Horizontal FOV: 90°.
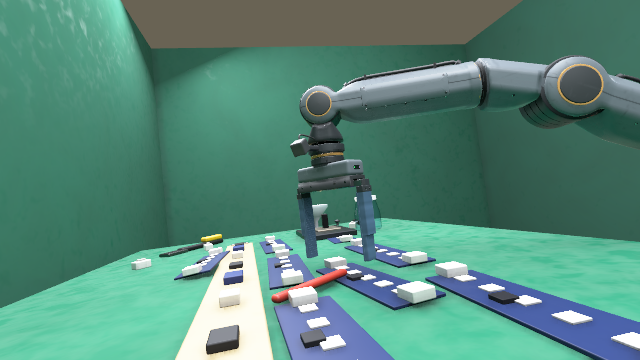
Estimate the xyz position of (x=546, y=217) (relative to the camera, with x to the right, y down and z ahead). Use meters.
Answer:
(1.595, 0.264, 2.279)

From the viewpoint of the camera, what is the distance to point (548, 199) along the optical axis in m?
2.249

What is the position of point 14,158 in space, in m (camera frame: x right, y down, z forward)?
(-0.799, -0.056, 0.847)

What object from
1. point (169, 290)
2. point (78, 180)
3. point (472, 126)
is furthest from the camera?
point (472, 126)

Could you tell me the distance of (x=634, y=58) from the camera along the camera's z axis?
5.513 feet

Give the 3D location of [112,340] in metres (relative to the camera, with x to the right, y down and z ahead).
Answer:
(-0.255, 0.197, 0.397)

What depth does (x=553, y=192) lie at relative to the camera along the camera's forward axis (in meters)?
2.207

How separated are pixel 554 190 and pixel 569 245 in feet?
6.374

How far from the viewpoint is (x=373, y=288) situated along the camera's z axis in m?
0.468

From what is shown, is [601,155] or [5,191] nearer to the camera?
[5,191]

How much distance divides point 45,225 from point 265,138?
5.365ft

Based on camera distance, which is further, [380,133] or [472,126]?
[472,126]

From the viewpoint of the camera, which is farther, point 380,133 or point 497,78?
point 380,133

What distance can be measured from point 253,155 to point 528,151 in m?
2.028

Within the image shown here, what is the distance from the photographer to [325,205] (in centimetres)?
129.9

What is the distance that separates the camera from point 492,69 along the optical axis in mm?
543

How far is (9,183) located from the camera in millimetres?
820

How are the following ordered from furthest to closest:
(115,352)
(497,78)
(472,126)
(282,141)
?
(472,126)
(282,141)
(497,78)
(115,352)

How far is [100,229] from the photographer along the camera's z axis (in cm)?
128.1

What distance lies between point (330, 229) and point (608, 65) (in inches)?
73.69

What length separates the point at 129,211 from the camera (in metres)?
1.604

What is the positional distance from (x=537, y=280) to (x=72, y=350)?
1.934 feet

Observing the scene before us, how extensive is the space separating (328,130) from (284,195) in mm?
1916
